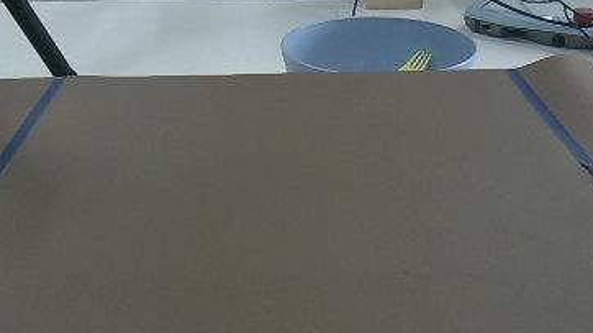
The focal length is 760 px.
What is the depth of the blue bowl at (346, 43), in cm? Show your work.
True size ≈ 19.5 cm
Edges: (282, 44), (475, 44)
Size in the image = 475 - 282 = 193 px
Depth = focal length × true size / size in the image = 760 × 19.5 / 193 = 76.8 cm
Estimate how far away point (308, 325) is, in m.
0.368
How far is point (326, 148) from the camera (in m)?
0.539
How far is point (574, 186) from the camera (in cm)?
48.8
